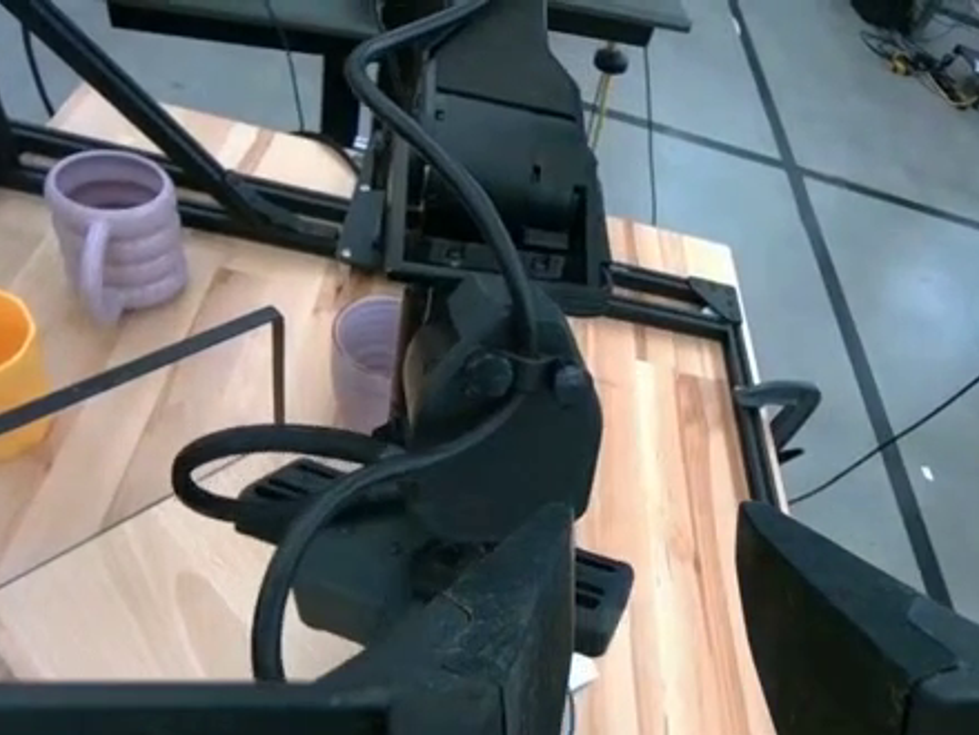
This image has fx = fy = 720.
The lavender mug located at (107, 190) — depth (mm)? Approx. 571 mm
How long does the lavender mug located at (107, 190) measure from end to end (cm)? Approx. 12 cm
